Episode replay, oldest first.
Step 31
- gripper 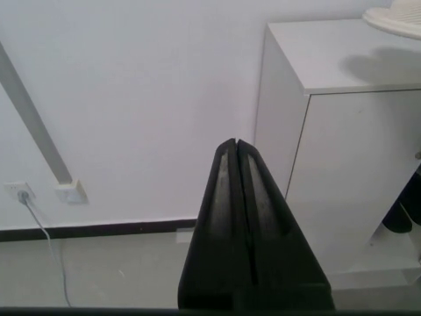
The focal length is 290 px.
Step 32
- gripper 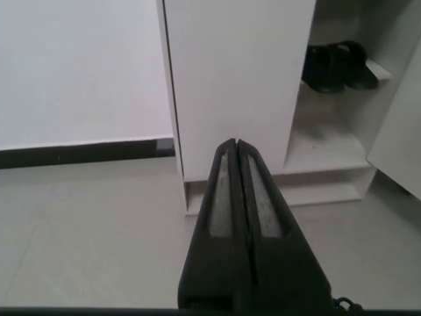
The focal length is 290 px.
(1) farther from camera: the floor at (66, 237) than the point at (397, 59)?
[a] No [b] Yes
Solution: b
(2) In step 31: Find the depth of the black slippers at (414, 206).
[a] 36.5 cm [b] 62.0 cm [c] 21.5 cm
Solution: b
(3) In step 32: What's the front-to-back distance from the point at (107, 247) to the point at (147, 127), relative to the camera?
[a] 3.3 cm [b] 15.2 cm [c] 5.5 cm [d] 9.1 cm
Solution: b
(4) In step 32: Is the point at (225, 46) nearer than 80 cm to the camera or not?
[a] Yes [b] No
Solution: a
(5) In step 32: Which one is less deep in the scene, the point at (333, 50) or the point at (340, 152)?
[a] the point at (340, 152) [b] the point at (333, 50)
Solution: b
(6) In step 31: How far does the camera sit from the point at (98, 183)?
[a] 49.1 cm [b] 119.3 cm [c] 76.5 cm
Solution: c
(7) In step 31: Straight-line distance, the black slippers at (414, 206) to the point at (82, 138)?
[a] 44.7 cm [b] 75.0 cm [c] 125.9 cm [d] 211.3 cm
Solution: b
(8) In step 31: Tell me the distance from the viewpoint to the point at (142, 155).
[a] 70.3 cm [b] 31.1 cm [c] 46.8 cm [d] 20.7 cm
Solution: a
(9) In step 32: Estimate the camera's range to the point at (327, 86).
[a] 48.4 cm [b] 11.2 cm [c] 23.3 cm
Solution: a
